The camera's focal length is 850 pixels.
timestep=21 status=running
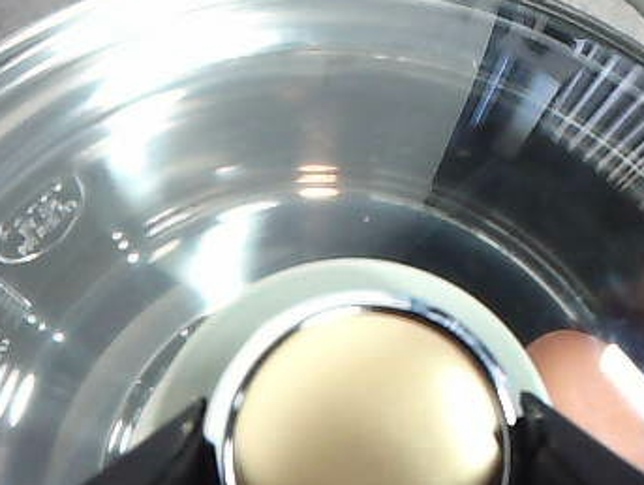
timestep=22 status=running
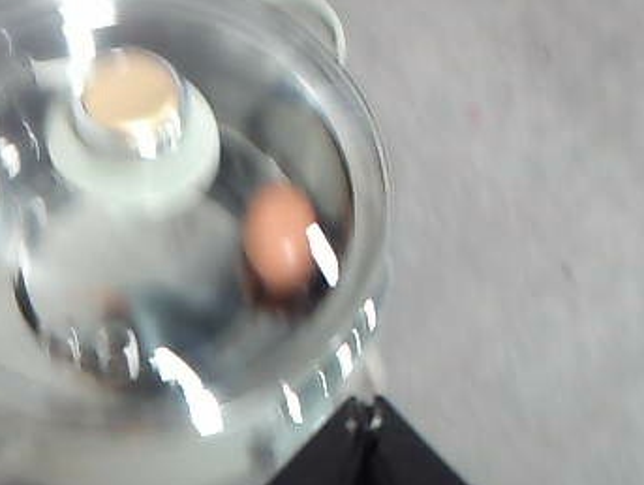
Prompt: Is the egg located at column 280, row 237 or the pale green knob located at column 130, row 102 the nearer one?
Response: the pale green knob

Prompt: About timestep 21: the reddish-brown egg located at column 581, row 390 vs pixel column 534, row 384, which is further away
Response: the reddish-brown egg located at column 581, row 390

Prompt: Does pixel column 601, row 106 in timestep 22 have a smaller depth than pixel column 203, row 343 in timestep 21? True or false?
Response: false

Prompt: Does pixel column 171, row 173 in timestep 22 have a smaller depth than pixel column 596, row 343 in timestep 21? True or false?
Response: false

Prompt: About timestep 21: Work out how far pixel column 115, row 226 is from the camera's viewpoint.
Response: 22 cm

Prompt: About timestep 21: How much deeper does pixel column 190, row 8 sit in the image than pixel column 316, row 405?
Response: 9 cm

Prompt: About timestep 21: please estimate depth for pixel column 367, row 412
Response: 11 cm

